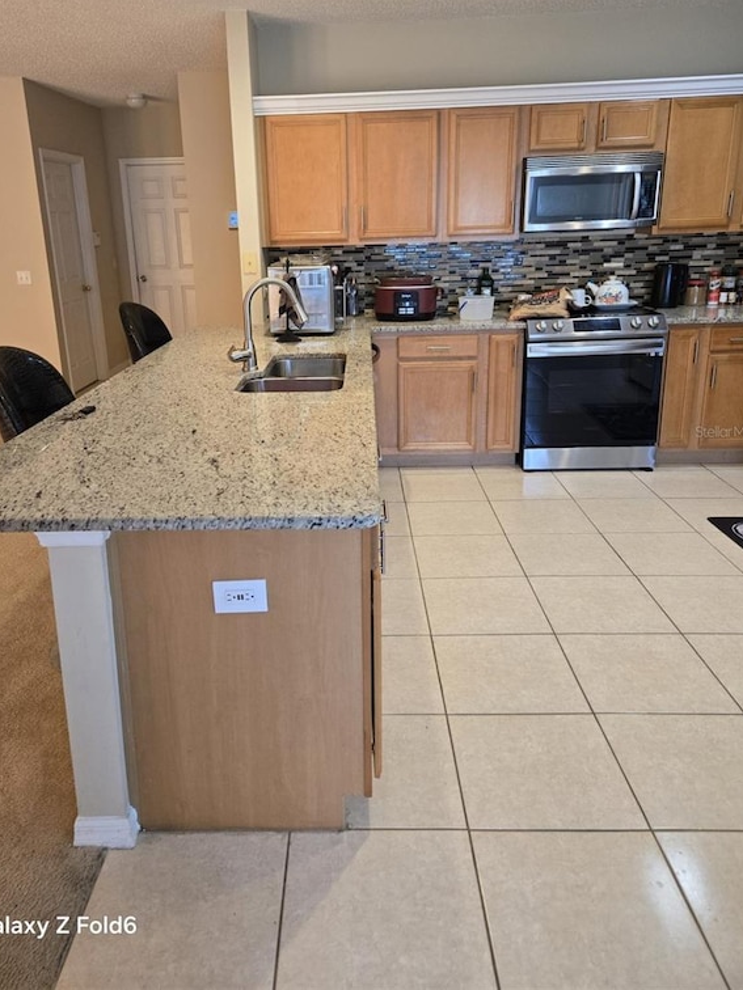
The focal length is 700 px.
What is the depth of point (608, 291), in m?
4.04
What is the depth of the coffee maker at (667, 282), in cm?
417.6
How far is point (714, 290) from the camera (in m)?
4.18
